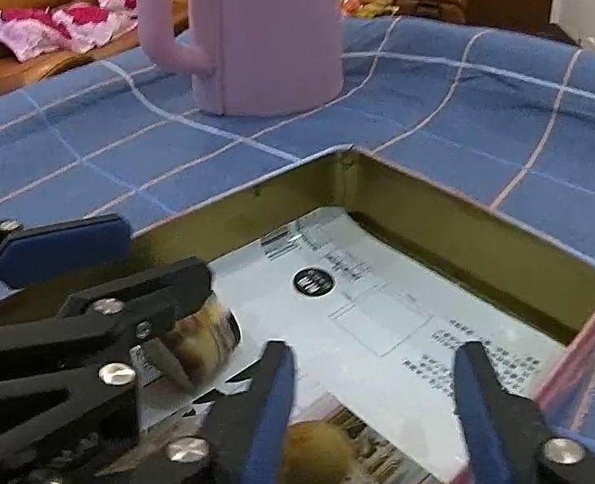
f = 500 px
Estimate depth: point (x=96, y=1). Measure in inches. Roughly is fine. Depth: 104 inches.
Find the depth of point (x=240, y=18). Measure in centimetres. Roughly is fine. About 36 centimetres.
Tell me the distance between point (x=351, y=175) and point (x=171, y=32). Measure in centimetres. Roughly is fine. It's about 19 centimetres.
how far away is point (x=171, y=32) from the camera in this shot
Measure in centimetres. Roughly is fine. Maybe 34 centimetres.
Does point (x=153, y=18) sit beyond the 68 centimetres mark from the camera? nope
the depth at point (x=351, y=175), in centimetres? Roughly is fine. The camera is 25 centimetres from point (x=351, y=175).
